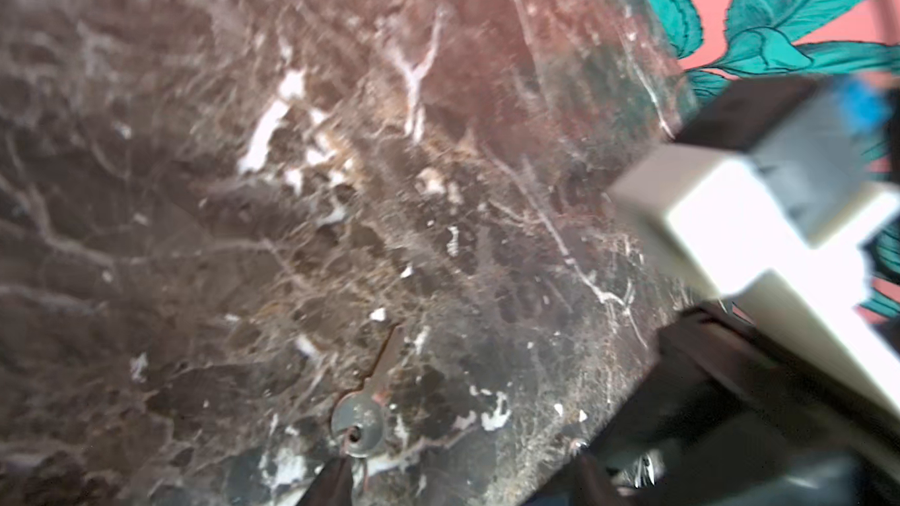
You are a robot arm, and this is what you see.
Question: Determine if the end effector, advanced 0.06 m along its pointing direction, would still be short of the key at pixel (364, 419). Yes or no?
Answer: No

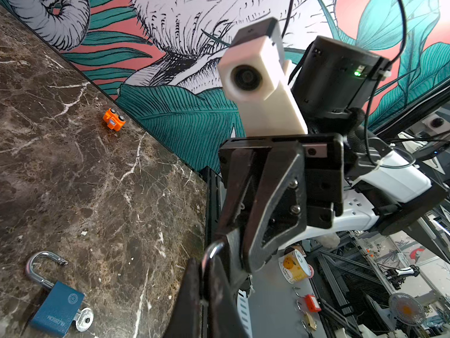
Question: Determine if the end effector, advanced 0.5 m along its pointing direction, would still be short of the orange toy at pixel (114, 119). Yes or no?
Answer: No

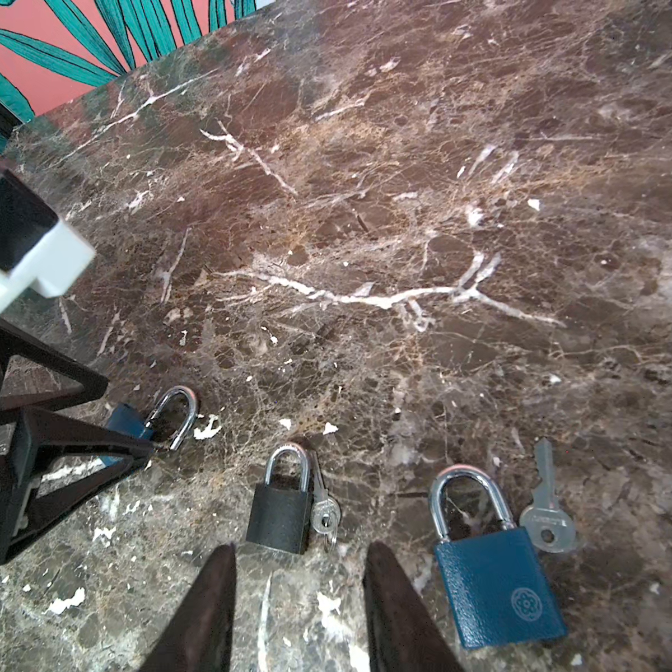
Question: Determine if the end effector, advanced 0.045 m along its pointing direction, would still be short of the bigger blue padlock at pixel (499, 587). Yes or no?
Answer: No

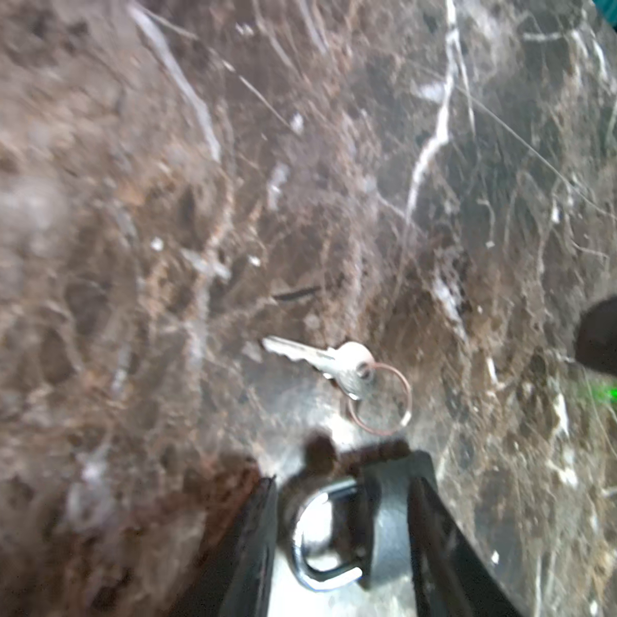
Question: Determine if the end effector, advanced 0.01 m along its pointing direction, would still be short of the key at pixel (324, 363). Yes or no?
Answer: Yes

